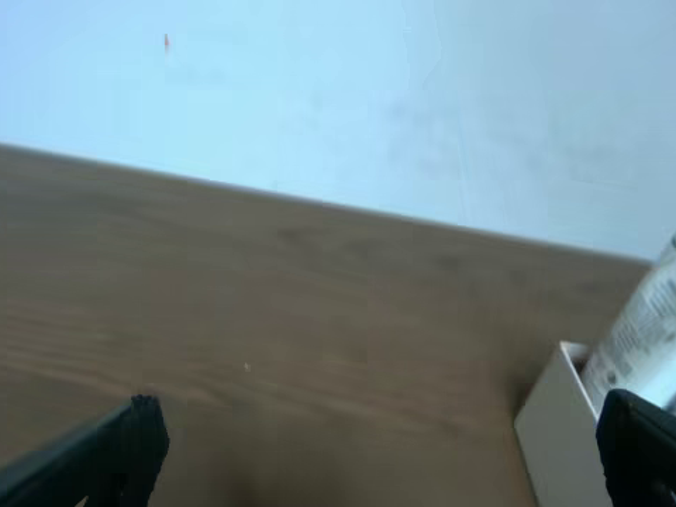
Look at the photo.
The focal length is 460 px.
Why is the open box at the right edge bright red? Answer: It isn't red; it's white or pale.
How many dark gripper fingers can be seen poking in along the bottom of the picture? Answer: There are two dark gripper fingers in view.
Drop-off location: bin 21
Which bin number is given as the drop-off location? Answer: The drop-off location is bin 21.
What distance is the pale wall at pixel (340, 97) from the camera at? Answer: That's 56.2 centimetres.
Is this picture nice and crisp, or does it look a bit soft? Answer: It looks soft and somewhat blurry, especially across the brown surface.
